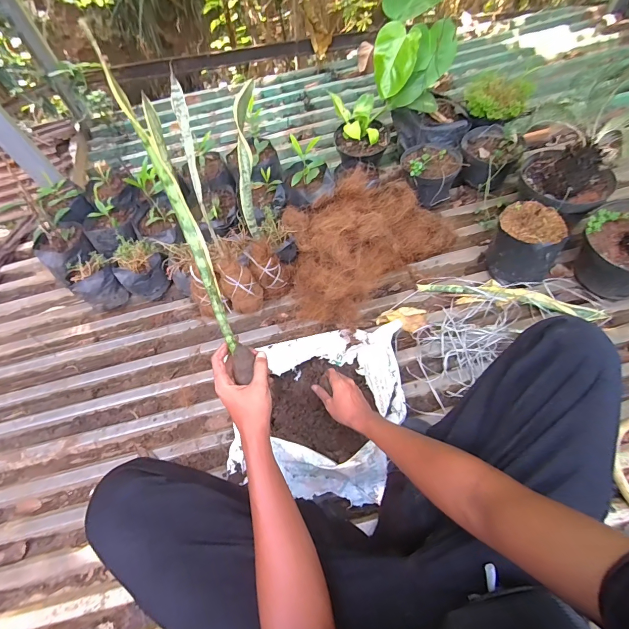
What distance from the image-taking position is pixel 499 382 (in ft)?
1.636

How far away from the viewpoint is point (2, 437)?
89.1cm

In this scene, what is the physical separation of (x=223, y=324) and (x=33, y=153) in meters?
1.047

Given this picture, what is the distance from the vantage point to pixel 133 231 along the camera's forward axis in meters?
1.025

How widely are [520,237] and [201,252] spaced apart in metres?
0.727

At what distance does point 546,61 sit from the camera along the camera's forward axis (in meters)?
1.440

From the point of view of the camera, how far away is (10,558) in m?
0.757

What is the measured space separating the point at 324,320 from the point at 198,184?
0.439 m

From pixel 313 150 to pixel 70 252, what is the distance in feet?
2.816

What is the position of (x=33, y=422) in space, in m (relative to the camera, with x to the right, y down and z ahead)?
(-0.716, 0.276, 0.906)

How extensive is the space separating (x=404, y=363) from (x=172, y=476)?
0.567 meters

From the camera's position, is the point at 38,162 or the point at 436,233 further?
the point at 38,162

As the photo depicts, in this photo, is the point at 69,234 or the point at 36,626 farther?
the point at 69,234

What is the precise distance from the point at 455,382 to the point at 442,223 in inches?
18.03

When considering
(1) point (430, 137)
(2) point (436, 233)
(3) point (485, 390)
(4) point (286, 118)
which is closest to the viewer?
(3) point (485, 390)

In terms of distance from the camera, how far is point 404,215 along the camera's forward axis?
983 mm

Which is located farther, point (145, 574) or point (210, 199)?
point (210, 199)

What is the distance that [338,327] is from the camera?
0.928 meters

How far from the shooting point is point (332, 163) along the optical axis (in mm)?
1221

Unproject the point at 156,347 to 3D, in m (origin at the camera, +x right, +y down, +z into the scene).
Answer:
(-0.436, 0.090, 0.984)

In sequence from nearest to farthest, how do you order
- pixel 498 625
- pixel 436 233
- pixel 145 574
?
pixel 498 625 < pixel 145 574 < pixel 436 233

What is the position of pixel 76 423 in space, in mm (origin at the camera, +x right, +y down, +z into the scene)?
(-598, 274, 897)

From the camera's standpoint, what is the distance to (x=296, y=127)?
1.398m
